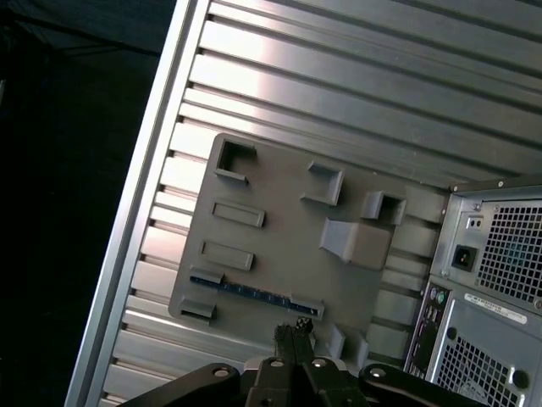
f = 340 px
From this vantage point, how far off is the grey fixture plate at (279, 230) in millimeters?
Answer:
366 mm
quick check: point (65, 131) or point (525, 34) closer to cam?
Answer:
point (525, 34)
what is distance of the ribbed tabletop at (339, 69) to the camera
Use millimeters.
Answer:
374 mm
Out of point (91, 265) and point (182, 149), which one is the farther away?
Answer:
point (91, 265)
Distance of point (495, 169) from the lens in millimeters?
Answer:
377 mm
